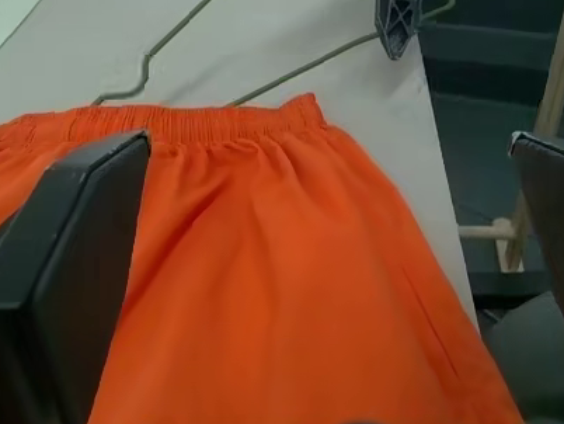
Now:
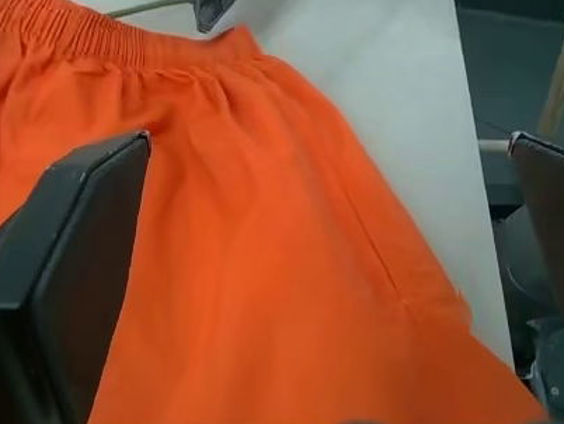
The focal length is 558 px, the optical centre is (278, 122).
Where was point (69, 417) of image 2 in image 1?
on the gripper
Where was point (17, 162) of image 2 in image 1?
out of view
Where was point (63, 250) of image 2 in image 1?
on the gripper
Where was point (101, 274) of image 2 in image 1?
on the gripper
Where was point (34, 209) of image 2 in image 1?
on the gripper
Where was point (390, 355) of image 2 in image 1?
out of view
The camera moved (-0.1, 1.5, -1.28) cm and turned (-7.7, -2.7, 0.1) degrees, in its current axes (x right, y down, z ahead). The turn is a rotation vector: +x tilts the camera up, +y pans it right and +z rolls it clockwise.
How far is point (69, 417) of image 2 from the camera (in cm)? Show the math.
Same point in image 1: it moves with the camera, so can't triangulate
Depth by eye ≈ 6.8 cm
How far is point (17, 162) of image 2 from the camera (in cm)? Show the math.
Same point in image 1: out of view, so can't triangulate
Depth by eye ≈ 29.3 cm
